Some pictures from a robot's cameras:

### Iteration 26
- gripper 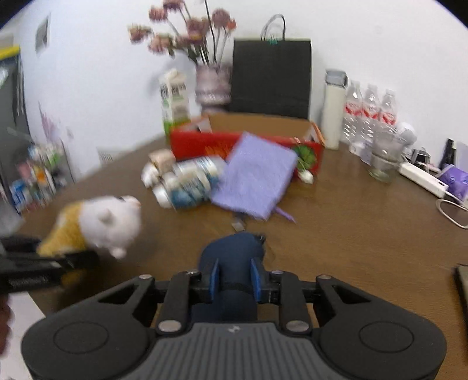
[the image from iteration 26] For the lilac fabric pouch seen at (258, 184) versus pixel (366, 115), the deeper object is pixel (366, 115).

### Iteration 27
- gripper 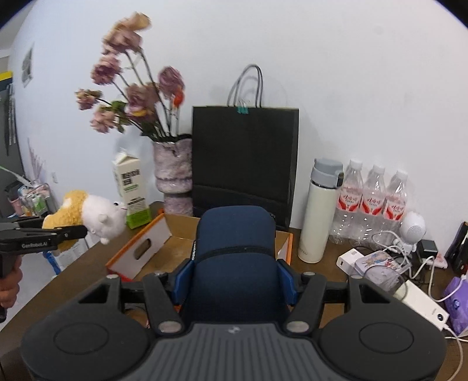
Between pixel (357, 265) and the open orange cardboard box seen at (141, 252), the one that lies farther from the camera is the open orange cardboard box seen at (141, 252).

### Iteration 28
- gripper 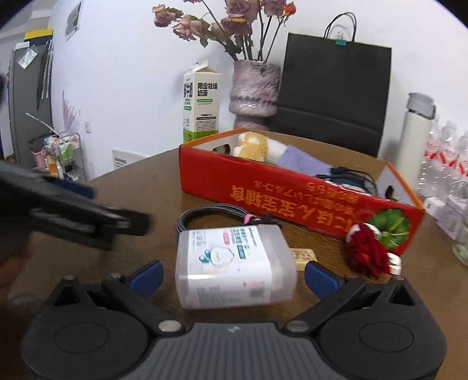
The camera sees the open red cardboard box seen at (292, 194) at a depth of 9.6 inches.
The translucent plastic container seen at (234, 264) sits 5.7 inches from the camera.
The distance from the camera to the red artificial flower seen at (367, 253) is 7.0 inches.

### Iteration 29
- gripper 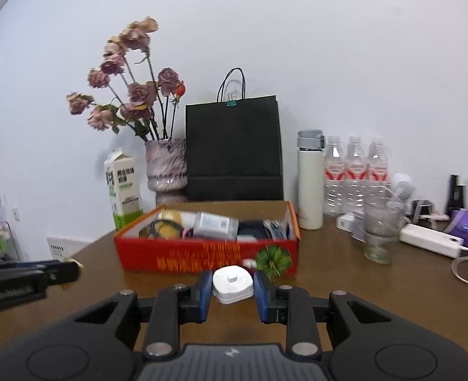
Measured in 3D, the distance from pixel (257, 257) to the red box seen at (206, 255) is 3.3 inches.
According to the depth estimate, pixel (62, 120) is 35.4 inches from the camera.
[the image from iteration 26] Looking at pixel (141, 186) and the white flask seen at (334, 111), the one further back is the white flask seen at (334, 111).
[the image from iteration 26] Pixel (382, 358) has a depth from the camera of 1.4 inches.
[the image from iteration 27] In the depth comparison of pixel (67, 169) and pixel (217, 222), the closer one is pixel (217, 222).
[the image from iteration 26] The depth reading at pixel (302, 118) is 23.5 inches.
